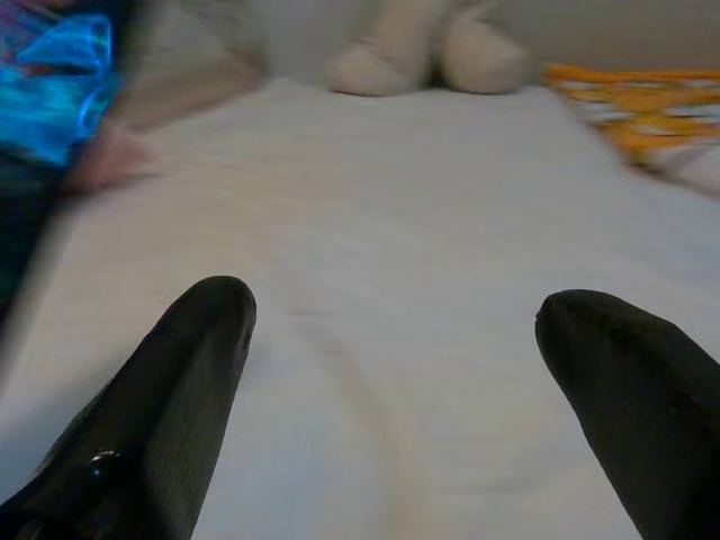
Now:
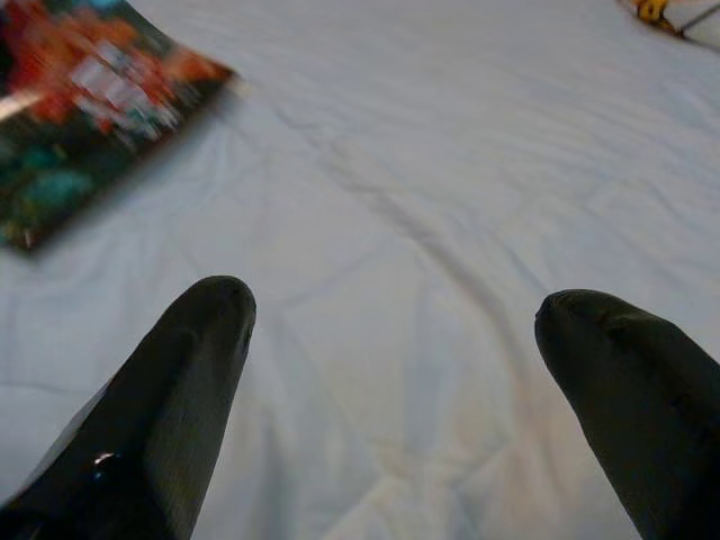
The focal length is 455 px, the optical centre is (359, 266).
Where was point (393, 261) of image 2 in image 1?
[287, 373]
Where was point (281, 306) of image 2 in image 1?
hidden
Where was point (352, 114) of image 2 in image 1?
[315, 249]
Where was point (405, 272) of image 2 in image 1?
[294, 384]
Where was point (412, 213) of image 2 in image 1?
[326, 333]
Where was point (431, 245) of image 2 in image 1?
[330, 362]
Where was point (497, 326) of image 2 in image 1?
[360, 440]
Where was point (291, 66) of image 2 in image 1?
[283, 213]
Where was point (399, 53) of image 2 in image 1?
[383, 200]
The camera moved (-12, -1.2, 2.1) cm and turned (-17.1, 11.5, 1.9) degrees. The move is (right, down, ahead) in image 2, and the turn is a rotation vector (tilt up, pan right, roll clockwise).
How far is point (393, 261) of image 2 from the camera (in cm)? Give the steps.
Match in image 1: (287, 373)
Lens distortion: small
Without the rotation = (287, 373) rotated by (17.1, -11.5, -1.9) degrees = (193, 241)
Shift in x = 193 - 393 = -200 px
Pixels from centre = 193 - 359 = -166 px
Depth = (focal length × move right - pixels from centre × move ahead) / shift = (455 × (-12) - (-166) × 2.1) / (-200) = (-5460 - (-348.6)) / (-200) = -5111.4 / (-200) = 25.6 cm
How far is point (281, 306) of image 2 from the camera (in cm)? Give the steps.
Match in image 1: hidden, so can't triangulate
Estimated depth ≈ 22.8 cm
